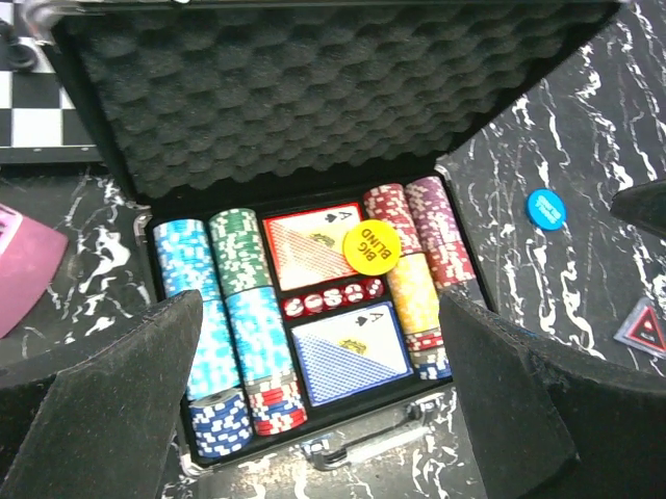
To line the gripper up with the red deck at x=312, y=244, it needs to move 1.0 cm to the left.
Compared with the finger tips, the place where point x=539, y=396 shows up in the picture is lower.
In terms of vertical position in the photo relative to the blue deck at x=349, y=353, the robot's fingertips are further up.
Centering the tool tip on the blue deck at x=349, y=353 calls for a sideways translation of 2.2 cm to the right.
